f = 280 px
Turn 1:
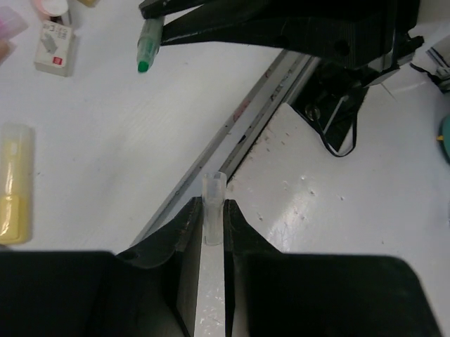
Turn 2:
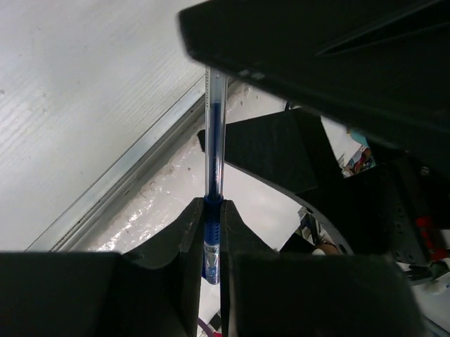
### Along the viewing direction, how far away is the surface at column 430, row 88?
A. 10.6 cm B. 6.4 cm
B. 6.4 cm

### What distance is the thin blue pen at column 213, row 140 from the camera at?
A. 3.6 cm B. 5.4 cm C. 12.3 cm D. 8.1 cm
C. 12.3 cm

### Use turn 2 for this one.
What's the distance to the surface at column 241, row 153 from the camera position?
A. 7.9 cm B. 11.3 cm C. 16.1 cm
C. 16.1 cm

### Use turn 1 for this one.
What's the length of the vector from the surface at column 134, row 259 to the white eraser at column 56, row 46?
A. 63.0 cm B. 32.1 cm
B. 32.1 cm

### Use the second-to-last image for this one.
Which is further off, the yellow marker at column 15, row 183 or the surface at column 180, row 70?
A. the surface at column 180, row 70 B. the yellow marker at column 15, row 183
A. the surface at column 180, row 70

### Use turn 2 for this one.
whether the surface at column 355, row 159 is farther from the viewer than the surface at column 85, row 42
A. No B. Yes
B. Yes

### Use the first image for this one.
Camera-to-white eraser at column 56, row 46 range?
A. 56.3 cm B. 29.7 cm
B. 29.7 cm

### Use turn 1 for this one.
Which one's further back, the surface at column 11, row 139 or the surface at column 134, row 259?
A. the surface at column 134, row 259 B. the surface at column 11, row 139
B. the surface at column 11, row 139

